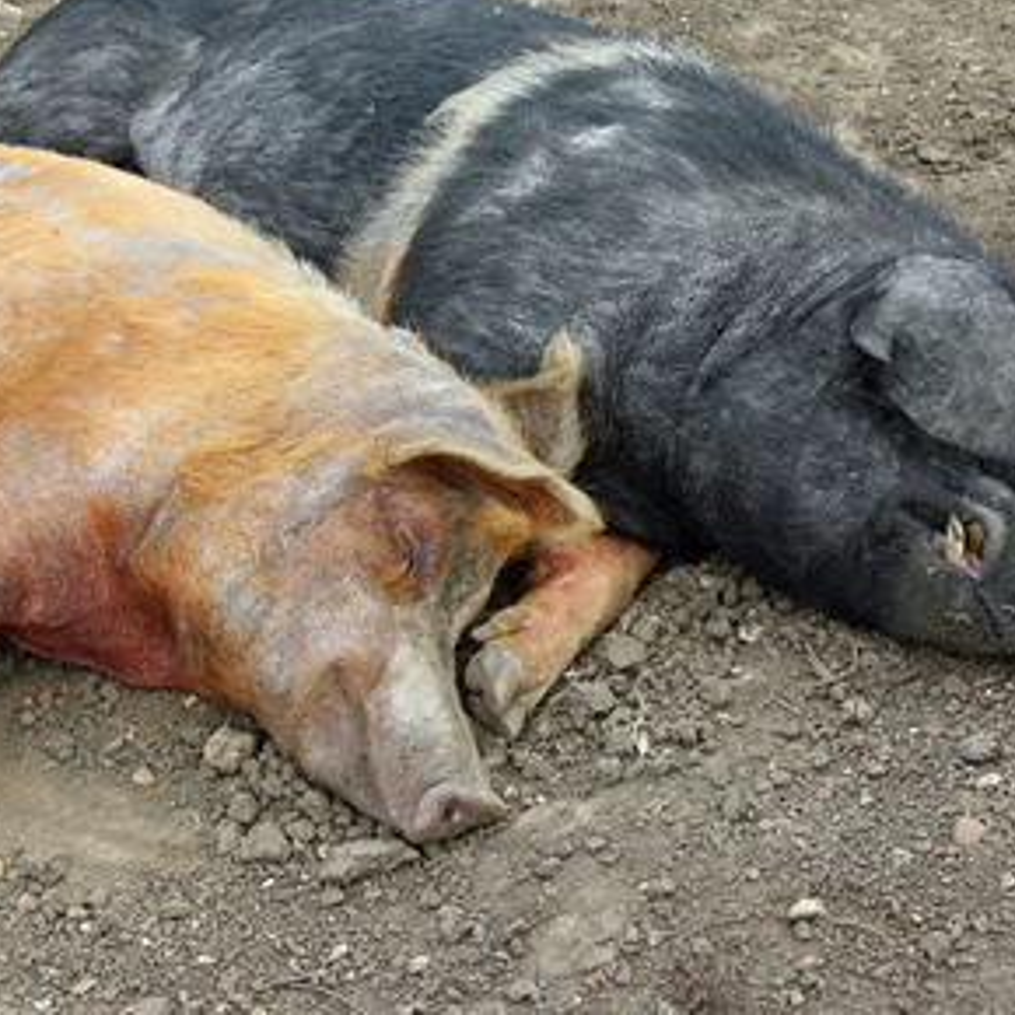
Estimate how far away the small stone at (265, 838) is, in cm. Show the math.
Edges: (238, 848), (292, 848)
Actual span ≈ 11.3 cm
Span in pixels = 292 − 238 = 54 px
Focal length ≈ 1770 px
Depth = focal length × actual span / span in pixels = 1770 × 11.3 / 54 = 370.4 cm
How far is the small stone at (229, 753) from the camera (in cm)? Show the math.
Edges: (201, 749), (256, 748)
Actual span ≈ 12.0 cm
Span in pixels = √((256 − 201)² + (749 − 748)²) = 55 px
Depth = focal length × actual span / span in pixels = 1770 × 12.0 / 55 = 386.2 cm
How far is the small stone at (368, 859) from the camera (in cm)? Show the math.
Edges: (319, 878), (413, 847)
Actual span ≈ 20.0 cm
Span in pixels = √((413 − 319)² + (878 − 847)²) = 99 px
Depth = focal length × actual span / span in pixels = 1770 × 20.0 / 99 = 357.6 cm
